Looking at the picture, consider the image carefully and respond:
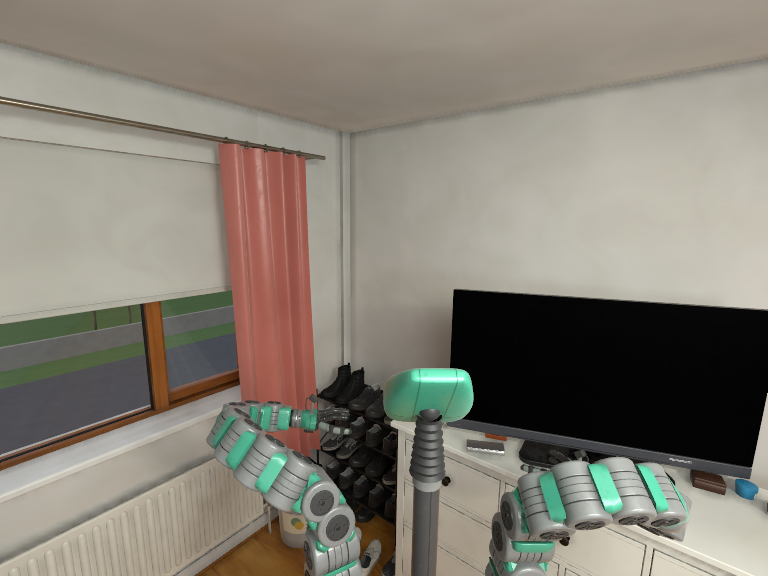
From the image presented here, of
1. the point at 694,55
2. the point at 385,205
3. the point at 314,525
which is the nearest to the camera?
the point at 314,525

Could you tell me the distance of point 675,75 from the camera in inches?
57.06

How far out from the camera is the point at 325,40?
3.959 feet

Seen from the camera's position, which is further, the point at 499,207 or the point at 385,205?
the point at 385,205

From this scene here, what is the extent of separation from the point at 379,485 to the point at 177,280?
167.6cm

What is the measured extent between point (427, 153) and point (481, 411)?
55.78 inches

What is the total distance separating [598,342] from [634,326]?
0.428 ft

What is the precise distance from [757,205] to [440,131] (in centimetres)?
138.6

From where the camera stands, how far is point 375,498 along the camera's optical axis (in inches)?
90.09

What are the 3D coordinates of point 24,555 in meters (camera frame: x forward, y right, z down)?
(1.389, -1.321, 0.983)

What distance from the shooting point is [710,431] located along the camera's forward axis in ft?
4.41

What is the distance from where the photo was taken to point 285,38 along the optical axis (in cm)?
119.7

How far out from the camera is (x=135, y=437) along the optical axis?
1695 millimetres

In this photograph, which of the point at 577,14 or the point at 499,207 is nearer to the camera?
the point at 577,14

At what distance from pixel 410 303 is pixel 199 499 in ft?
5.04

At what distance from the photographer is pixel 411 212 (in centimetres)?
227.9

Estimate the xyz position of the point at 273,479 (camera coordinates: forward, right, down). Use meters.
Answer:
(0.831, -0.243, 0.421)

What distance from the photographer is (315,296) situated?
246.9cm

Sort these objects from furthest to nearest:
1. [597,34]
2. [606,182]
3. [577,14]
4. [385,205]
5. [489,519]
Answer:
[385,205], [606,182], [489,519], [597,34], [577,14]

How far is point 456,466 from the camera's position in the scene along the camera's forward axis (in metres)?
1.59

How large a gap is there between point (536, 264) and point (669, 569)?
1.21 metres

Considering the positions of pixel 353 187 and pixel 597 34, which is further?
pixel 353 187

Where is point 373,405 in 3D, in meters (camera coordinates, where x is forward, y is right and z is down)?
(2.219, -0.062, 0.690)
